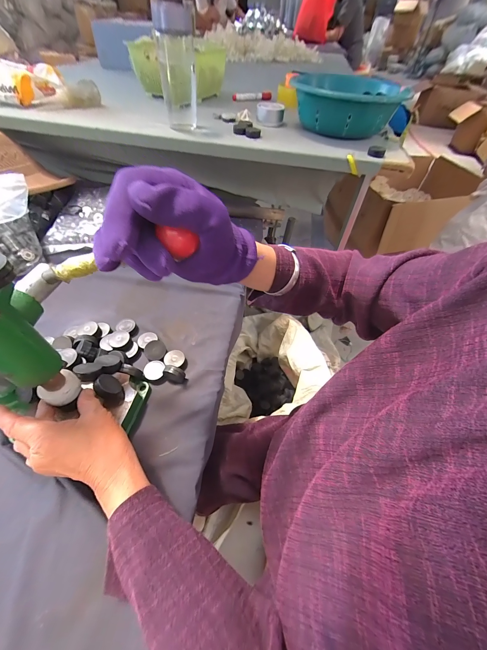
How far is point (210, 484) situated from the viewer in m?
0.394

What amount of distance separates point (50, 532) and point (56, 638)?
0.087 meters

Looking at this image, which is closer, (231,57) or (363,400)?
(363,400)

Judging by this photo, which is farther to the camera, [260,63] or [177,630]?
[260,63]

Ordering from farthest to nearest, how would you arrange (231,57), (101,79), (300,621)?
(231,57) → (101,79) → (300,621)

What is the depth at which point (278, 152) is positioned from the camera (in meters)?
0.521

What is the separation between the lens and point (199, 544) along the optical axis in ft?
0.792

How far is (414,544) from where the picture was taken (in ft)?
0.519

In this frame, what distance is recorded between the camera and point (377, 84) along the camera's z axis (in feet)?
1.957

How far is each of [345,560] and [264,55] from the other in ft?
6.667

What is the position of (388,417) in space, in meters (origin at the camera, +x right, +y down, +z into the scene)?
(0.114, 0.073, 0.200)

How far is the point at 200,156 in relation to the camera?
0.566m

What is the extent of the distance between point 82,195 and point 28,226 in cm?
19.0

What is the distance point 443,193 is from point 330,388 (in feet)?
6.223

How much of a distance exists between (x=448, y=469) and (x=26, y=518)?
0.418m

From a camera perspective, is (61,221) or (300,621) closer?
(300,621)

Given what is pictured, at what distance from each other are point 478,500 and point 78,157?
1.008m

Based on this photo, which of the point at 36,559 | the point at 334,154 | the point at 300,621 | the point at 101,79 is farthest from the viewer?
the point at 101,79

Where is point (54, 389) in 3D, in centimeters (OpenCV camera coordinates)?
(-21.2, 7.3, 28.6)

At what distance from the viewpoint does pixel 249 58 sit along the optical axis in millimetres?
1402

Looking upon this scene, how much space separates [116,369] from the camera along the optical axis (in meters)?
0.370

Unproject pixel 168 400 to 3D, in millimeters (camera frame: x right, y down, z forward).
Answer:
(-112, 112, 378)

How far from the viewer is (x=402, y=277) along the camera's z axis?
0.895 ft
